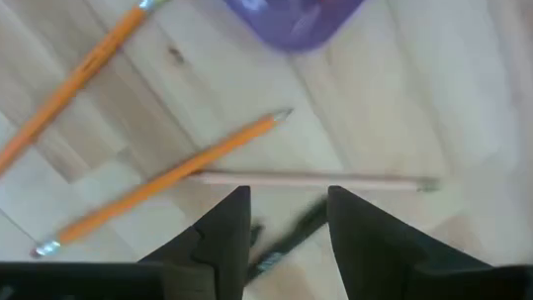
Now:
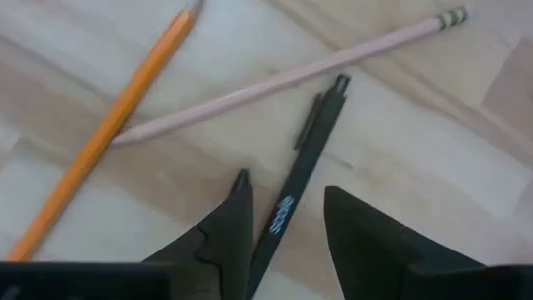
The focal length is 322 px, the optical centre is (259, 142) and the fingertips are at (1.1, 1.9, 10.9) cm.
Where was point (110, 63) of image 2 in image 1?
[209, 127]
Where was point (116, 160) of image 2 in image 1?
[183, 188]
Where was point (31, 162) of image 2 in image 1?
[124, 166]
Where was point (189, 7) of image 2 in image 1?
[278, 117]
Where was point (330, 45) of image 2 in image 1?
[351, 172]
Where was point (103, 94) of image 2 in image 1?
[195, 145]
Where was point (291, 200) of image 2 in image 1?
[279, 254]
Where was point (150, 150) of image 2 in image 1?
[209, 191]
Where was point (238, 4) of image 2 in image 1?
[308, 125]
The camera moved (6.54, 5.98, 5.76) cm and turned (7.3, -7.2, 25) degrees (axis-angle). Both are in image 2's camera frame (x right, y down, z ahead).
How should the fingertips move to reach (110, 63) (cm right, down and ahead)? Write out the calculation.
In image 1: (209, 127)
Lens distortion: small
Corrected for the turn = (209, 127) rotated by (-7.3, 7.2, -25) degrees = (256, 181)
Shift in x = 256 - 110 = 146 px
Pixels from centre = 256 - 259 = -3 px
Depth = (focal length × move right - pixels from centre × move ahead) / shift = (322 × 6.54 - (-3) × 5.76) / 146 = (2105.88 - (-17.28)) / 146 = 2123.16 / 146 = 14.5 cm
Right of the camera = (x - centre x) × depth / focal length = (110 - 259) × 14.5 / 322 = -6.7 cm
Down from the camera = (y - centre y) × depth / focal length = (63 - 142) × 14.5 / 322 = -3.6 cm
From the fingertips = (right, down, depth) - fingertips = (-6.7, -3.6, 14.5) - (1.1, 1.9, 10.9) = (-7.8, -5.5, 3.6) cm
Between the fingers? no
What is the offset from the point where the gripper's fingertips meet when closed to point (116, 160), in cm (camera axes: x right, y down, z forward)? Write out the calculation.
In image 1: (183, 188)
Lens distortion: small
Corrected for the turn = (183, 188) rotated by (-7.3, 7.2, -25) degrees = (257, 248)
Shift in x = 257 - 116 = 141 px
Pixels from centre = 257 - 259 = -2 px
Depth = (focal length × move right - pixels from centre × move ahead) / shift = (322 × 6.54 - (-2) × 5.76) / 141 = (2105.88 - (-11.52)) / 141 = 2117.4 / 141 = 15.0 cm
Right of the camera = (x - centre x) × depth / focal length = (116 - 259) × 15.0 / 322 = -6.7 cm
Down from the camera = (y - centre y) × depth / focal length = (160 - 142) × 15.0 / 322 = 0.8 cm
From the fingertips = (right, down, depth) - fingertips = (-6.7, 0.8, 15.0) - (1.1, 1.9, 10.9) = (-7.8, -1.1, 4.1) cm
Between the fingers? no
